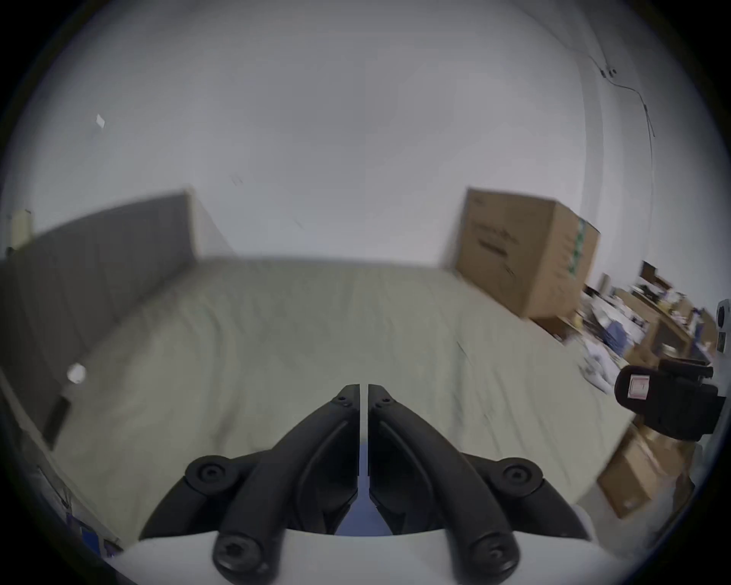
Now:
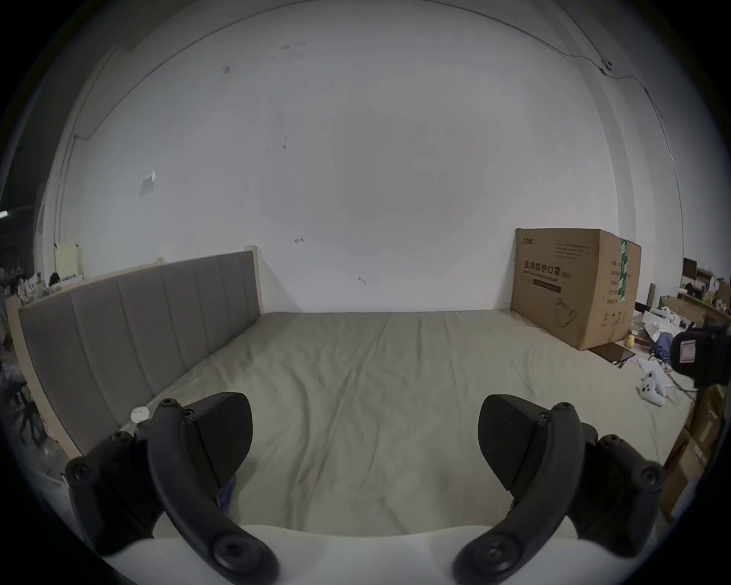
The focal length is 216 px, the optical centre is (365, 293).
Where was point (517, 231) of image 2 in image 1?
[469, 190]
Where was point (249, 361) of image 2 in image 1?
[175, 307]
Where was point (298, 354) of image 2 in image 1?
[223, 299]
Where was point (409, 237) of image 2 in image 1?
[354, 183]
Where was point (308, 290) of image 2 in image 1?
[244, 234]
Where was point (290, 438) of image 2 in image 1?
[202, 387]
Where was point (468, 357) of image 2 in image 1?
[399, 310]
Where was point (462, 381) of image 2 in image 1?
[388, 334]
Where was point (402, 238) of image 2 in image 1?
[346, 184]
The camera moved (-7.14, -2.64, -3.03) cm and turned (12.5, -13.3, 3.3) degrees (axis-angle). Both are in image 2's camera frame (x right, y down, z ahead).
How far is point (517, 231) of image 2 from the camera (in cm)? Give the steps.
Same point in image 1: (469, 190)
Lens distortion: too large to triangulate
Depth ≈ 104.1 cm
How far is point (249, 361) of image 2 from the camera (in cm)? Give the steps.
Same point in image 1: (175, 307)
Lens distortion: too large to triangulate
Depth ≈ 63.0 cm
